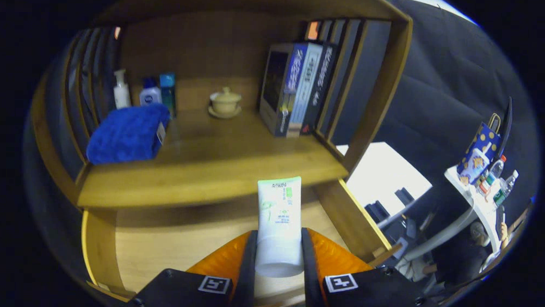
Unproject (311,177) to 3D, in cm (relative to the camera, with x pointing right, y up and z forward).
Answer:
(7.6, -5.3, 33.9)

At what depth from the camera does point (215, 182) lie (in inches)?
11.70

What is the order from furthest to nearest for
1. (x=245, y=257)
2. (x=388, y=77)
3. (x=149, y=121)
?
(x=149, y=121), (x=388, y=77), (x=245, y=257)

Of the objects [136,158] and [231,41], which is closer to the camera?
[136,158]

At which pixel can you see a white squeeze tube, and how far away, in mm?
(279, 226), 118 mm

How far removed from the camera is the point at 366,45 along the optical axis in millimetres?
885

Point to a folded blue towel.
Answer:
(128, 134)

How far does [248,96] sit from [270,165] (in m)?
0.32

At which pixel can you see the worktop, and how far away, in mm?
(210,161), 338 mm

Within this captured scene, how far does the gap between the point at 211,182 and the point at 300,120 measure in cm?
26.2

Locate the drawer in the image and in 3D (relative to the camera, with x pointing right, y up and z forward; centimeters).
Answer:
[156, 249], at (-26.2, -23.4, 27.4)

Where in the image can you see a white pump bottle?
(121, 89)

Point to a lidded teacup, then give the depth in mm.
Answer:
[225,102], 456 mm

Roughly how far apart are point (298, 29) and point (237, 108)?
1.156 feet

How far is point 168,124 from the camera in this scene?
41.9cm

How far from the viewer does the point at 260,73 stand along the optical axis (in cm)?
51.0

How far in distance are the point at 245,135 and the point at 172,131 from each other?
0.19 m

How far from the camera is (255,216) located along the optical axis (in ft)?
1.27

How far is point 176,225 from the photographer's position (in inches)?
13.03

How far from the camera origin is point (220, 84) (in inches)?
19.43

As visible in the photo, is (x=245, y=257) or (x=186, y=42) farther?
(x=186, y=42)

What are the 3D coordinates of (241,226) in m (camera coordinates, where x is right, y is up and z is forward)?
(-0.070, -0.184, 0.362)

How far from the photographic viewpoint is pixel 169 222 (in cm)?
33.0
